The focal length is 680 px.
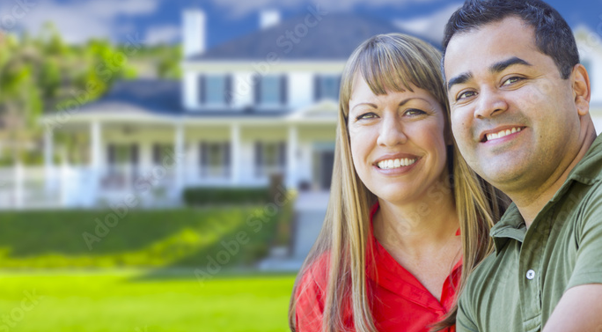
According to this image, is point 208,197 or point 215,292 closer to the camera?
point 215,292

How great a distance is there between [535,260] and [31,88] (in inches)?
1645

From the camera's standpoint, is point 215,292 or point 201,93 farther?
point 201,93

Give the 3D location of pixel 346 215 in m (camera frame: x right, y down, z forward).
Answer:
(0.19, 0.20, 2.81)

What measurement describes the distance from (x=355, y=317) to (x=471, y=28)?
1.15 meters

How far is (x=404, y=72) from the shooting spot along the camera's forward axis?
2.56 m

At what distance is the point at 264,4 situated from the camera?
101 ft

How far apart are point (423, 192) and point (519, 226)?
60cm

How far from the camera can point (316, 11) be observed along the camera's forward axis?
85.8 feet

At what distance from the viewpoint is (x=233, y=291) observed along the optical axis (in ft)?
38.3

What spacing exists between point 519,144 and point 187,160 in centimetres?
2570

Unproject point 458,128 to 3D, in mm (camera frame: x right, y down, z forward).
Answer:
(484, -117, 2092)

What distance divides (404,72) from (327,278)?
0.88 metres

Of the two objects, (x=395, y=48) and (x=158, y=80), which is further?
(x=158, y=80)

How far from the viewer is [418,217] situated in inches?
108

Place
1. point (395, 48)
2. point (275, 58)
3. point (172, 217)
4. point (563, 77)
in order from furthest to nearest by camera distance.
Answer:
point (275, 58), point (172, 217), point (395, 48), point (563, 77)

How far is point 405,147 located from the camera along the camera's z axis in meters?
2.57

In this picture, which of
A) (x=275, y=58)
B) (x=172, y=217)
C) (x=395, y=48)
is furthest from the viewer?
(x=275, y=58)

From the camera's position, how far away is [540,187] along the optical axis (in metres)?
2.02

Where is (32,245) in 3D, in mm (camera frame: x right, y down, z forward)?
(-7226, 2136, 18629)

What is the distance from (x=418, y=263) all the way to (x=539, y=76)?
41.1 inches

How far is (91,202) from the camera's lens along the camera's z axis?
23384 millimetres

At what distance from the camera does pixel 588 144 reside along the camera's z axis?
6.67ft
